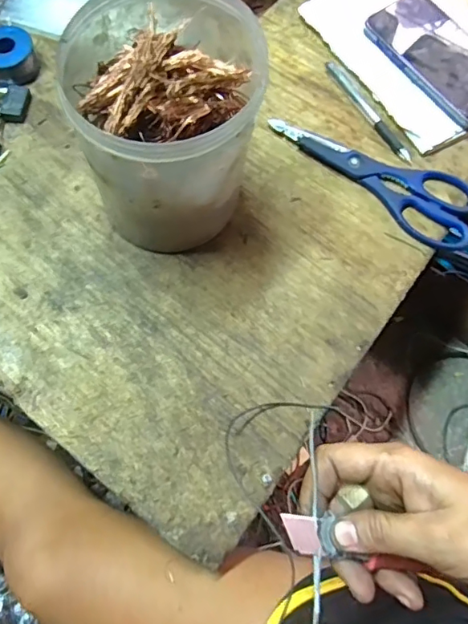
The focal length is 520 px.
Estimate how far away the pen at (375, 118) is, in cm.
51.6
